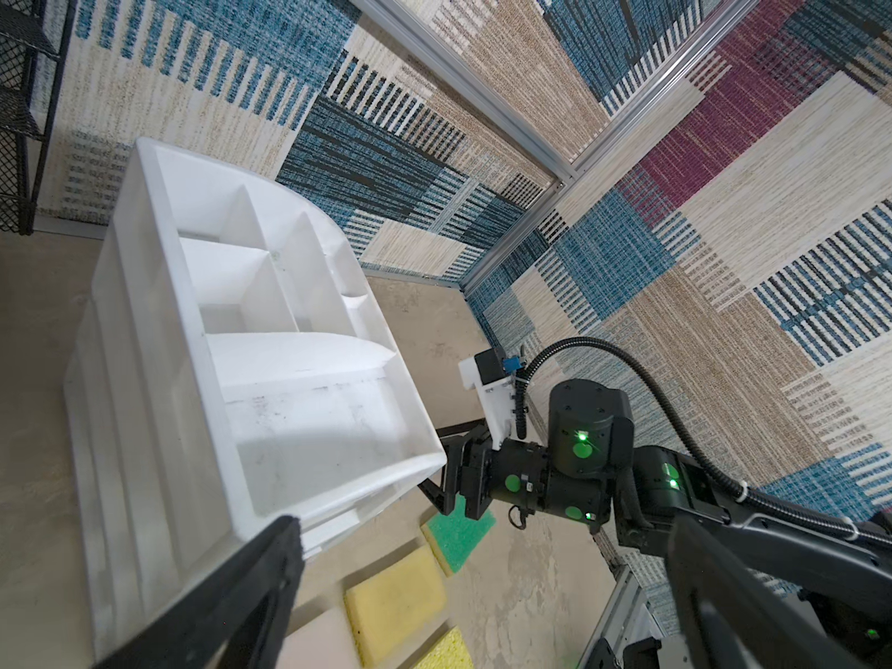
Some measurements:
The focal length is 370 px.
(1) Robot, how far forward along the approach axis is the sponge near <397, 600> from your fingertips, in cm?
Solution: 18.1
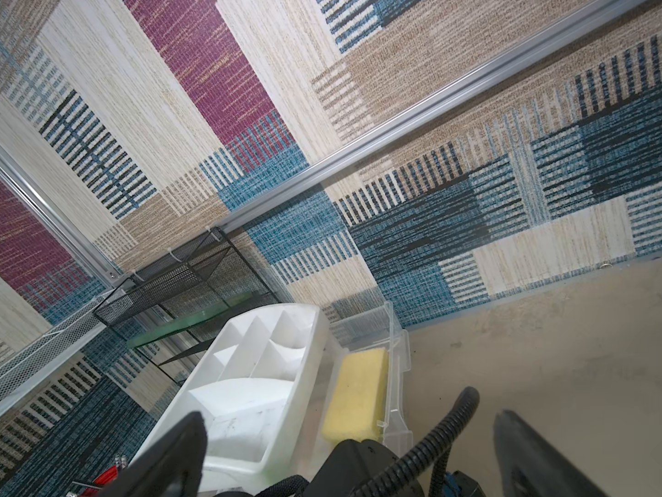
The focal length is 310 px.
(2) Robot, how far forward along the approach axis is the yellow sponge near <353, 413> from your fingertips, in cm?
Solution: 19.9
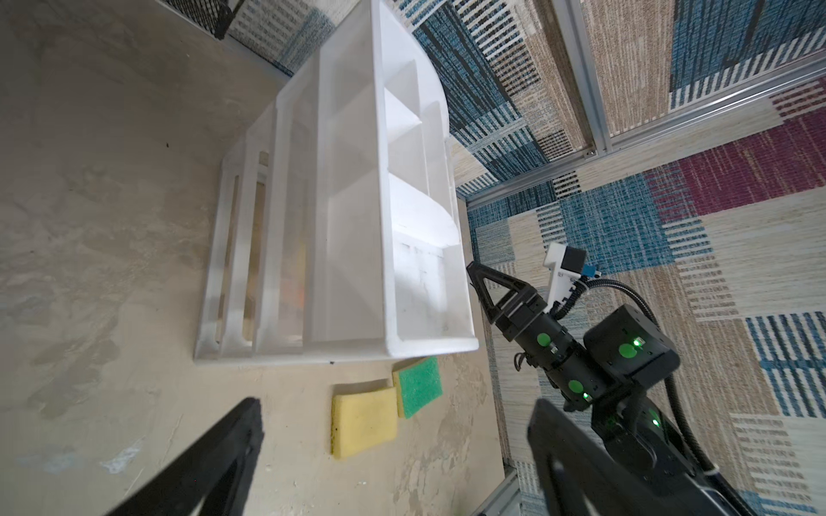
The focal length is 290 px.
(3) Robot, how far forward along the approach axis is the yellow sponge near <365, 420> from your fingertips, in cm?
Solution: 20.0
